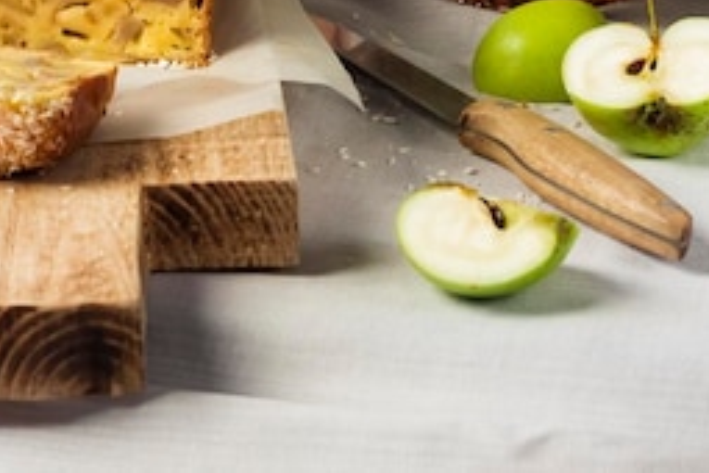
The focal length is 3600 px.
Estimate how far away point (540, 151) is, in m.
1.10
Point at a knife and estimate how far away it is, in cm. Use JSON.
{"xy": [532, 151], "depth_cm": 110.3}
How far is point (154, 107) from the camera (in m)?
1.13
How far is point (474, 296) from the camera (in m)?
1.05
